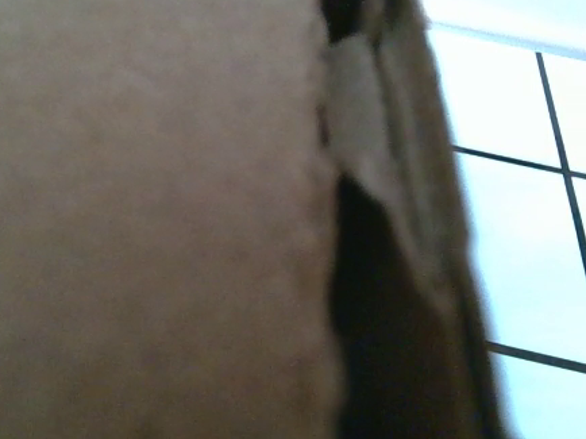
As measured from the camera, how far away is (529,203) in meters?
0.25

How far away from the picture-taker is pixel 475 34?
1.069 feet

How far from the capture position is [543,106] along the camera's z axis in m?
0.29

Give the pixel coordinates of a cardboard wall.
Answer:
(66,233)

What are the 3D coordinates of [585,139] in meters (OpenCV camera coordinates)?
(0.145, -0.040, 0.279)

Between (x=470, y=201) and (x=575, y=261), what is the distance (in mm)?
47

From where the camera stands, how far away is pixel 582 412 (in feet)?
0.62

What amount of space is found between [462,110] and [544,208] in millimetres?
66

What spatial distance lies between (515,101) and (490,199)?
7.6cm

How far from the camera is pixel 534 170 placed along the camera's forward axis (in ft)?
0.85

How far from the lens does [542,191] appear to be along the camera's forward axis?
25.1 cm

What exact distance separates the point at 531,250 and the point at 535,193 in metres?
0.03

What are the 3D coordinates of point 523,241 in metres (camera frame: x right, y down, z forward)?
(0.095, 0.009, 0.232)

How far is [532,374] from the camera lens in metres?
0.20

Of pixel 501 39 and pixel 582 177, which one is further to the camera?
pixel 501 39

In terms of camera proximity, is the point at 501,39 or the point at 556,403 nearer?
the point at 556,403

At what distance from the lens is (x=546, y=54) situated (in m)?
0.32

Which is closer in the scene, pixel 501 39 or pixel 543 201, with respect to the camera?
pixel 543 201
